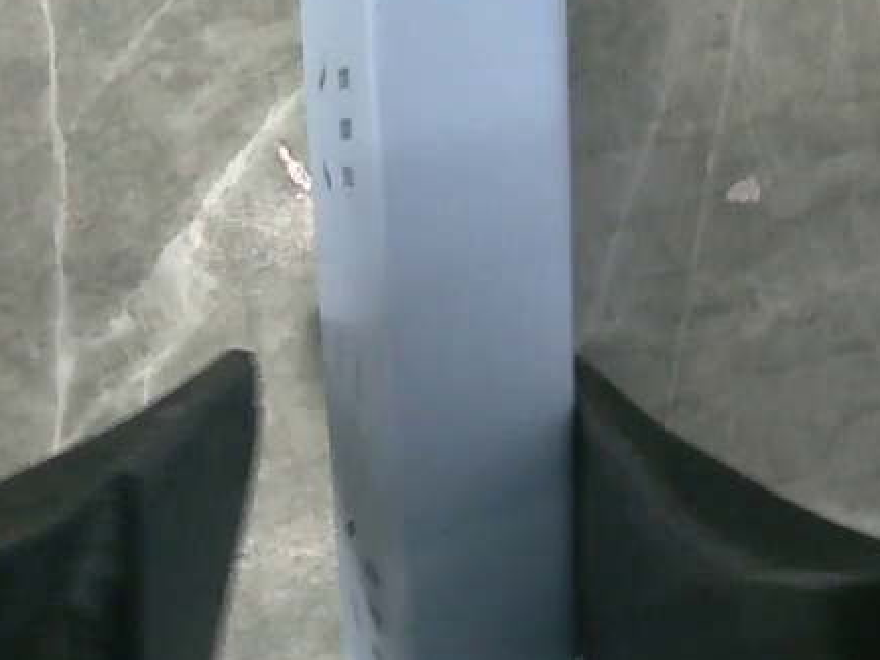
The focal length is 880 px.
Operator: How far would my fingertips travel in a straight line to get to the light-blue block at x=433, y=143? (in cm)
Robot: 5.4 cm
